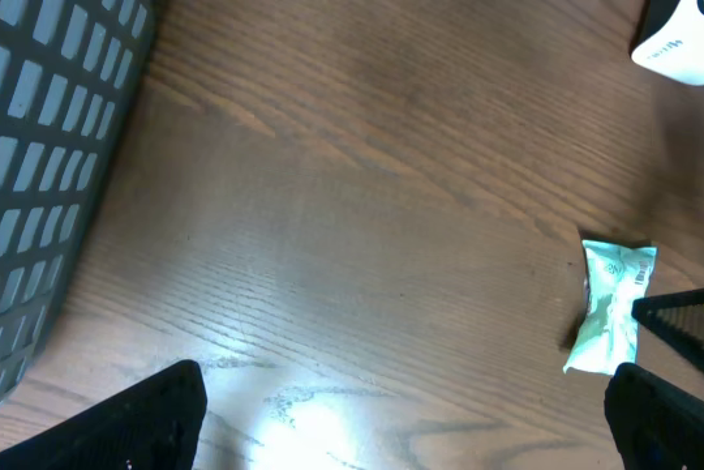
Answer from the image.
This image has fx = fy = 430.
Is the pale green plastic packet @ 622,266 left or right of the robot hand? Right.
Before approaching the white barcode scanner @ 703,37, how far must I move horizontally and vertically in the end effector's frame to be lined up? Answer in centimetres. Right: 25.2 centimetres; up: 6.7 centimetres.
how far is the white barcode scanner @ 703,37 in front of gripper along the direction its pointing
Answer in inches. 12.5 inches.
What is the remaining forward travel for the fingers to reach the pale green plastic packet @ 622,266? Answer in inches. 11.1 inches.
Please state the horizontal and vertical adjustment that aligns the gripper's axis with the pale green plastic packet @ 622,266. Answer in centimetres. Right: 21.3 centimetres; down: 13.4 centimetres.
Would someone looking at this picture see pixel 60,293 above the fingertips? Yes.
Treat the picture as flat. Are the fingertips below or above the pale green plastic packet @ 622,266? Below.
